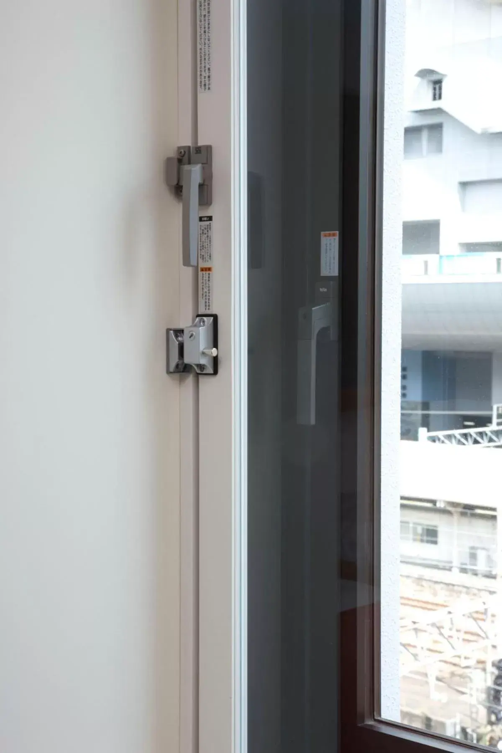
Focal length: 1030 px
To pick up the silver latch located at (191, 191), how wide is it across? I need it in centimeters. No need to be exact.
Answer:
Close to 5 cm.
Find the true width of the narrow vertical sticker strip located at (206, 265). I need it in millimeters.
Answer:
Somewhere near 15 mm.
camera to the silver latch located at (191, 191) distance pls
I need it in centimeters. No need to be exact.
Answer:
Around 111 cm.
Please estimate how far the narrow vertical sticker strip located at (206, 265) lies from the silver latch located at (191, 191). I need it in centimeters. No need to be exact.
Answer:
About 8 cm, straight-line.
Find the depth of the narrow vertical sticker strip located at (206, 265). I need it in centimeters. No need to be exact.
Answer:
Roughly 114 cm.
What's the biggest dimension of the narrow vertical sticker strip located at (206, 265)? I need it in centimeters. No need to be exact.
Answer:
My estimate is 11 cm.
